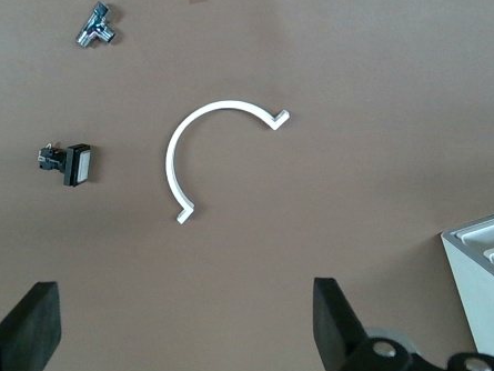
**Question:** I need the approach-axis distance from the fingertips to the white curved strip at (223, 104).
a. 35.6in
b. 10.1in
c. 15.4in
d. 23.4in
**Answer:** c. 15.4in

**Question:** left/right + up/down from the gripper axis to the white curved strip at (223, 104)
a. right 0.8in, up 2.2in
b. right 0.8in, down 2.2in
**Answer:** a. right 0.8in, up 2.2in

